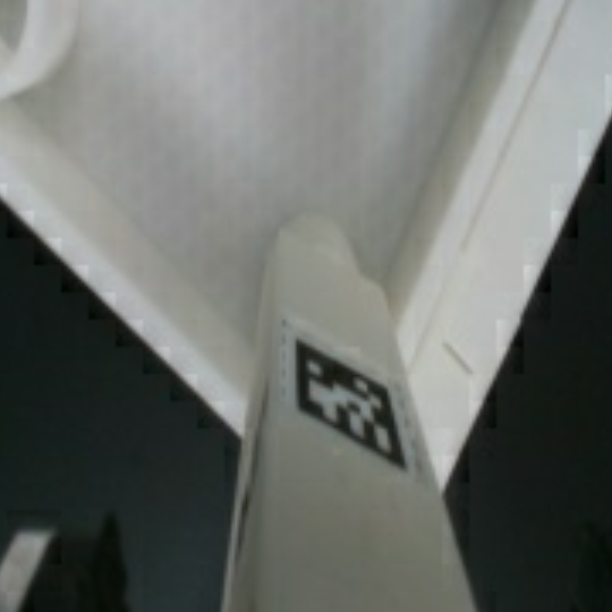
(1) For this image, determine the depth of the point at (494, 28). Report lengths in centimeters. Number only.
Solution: 15.9
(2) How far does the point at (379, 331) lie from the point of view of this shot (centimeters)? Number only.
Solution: 13.0
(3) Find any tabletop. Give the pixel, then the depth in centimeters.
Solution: (232, 151), 16.9 centimetres
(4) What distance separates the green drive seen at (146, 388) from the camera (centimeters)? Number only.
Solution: No green drive in view.
